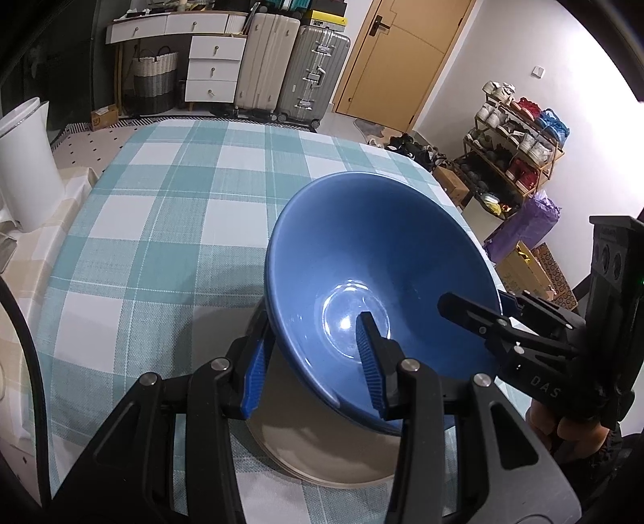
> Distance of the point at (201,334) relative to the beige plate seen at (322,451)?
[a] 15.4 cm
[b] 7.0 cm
[a]
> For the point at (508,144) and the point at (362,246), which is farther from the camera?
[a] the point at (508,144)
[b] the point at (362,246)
[a]
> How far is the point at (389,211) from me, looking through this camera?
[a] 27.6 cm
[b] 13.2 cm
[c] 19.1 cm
[c]
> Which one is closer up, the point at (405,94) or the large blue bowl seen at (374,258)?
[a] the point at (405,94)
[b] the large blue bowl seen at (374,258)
[b]
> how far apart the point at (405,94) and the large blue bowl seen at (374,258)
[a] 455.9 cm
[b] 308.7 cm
[b]
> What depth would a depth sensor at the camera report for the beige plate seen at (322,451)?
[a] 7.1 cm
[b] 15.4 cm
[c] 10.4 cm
[b]
